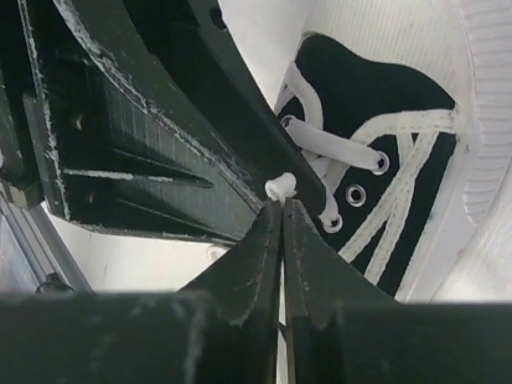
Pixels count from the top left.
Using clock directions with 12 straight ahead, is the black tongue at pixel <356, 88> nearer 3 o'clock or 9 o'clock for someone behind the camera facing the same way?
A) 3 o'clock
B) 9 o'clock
A
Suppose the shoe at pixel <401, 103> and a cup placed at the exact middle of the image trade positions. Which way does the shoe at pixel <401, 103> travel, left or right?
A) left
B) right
A
